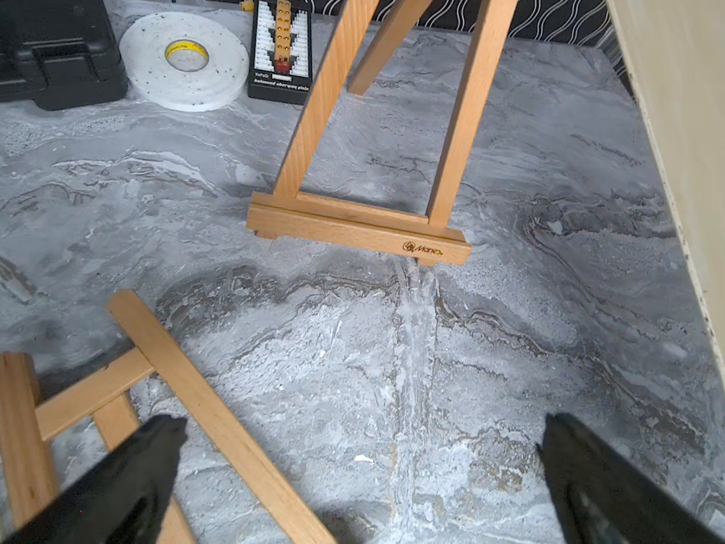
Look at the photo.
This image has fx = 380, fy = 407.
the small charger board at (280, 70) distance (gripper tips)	15.2 in
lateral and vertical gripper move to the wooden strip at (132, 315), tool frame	6.2 in left, then 3.1 in down
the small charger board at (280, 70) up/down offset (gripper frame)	1.6 in up
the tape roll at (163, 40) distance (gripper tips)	16.9 in
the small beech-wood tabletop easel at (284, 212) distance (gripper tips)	8.6 in
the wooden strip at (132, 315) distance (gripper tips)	8.9 in
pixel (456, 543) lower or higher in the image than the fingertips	lower
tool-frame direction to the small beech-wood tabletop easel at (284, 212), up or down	down
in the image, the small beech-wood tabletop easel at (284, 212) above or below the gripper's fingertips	above
